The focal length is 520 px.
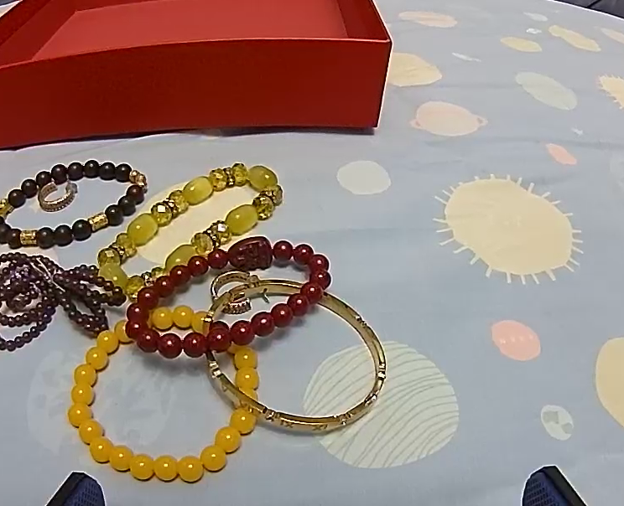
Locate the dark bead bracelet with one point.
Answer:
(70, 203)

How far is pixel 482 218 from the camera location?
0.222 metres

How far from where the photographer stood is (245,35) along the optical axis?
1.132ft

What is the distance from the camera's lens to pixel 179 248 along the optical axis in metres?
0.191

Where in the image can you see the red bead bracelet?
(233,299)

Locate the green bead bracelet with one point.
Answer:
[191,224]

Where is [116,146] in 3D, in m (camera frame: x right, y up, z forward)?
(-0.098, 0.057, 0.248)

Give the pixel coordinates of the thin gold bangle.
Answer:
(300,362)

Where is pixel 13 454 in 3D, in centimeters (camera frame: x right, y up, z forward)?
(-9.4, -5.9, 13.4)

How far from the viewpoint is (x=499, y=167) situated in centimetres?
24.9

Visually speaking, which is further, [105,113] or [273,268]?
[105,113]

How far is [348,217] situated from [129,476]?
0.134m

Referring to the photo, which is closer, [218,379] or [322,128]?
[218,379]

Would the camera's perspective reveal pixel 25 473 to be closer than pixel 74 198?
Yes

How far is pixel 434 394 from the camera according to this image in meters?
0.159

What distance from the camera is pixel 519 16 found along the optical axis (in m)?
0.438

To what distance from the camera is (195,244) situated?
0.641 ft

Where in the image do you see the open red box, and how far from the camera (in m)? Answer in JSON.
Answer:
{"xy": [162, 52], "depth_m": 0.220}

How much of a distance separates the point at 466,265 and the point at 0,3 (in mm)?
1017

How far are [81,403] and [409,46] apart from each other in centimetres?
31.2

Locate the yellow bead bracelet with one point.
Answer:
(162, 395)

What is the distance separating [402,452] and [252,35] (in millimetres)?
302

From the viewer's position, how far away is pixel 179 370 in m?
0.162
